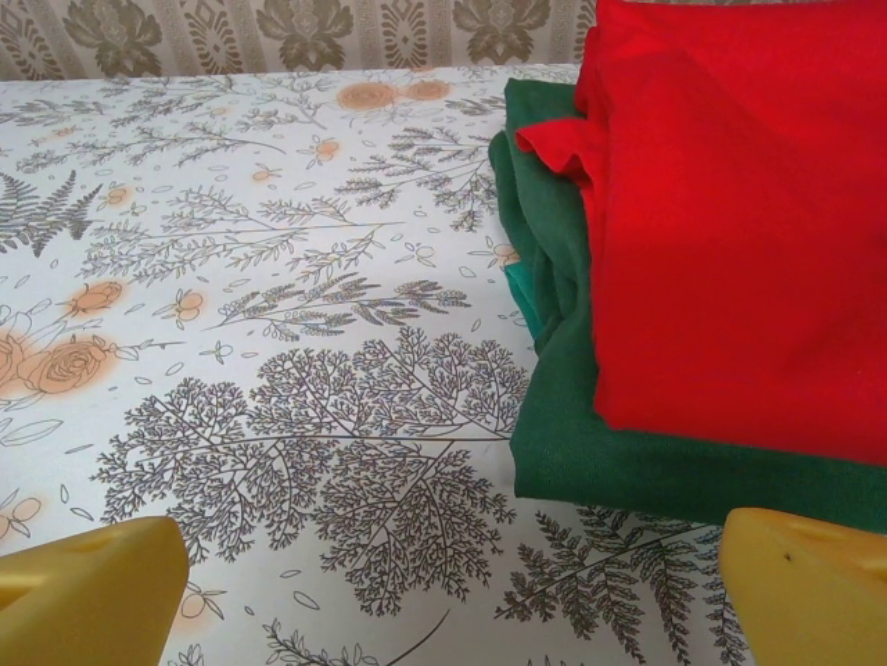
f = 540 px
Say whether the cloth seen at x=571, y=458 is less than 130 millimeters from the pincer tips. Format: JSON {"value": true}
